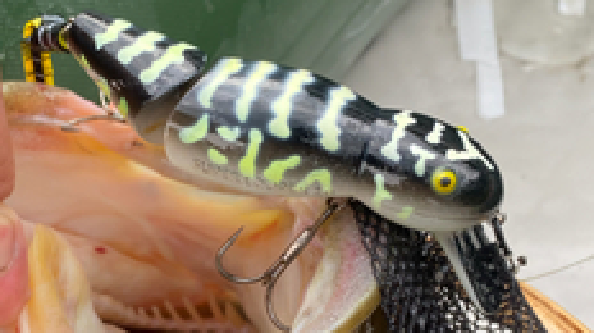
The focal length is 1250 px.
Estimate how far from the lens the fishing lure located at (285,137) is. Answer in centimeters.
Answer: Around 31.6 cm
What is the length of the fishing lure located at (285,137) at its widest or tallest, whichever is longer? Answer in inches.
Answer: Around 5.1 in
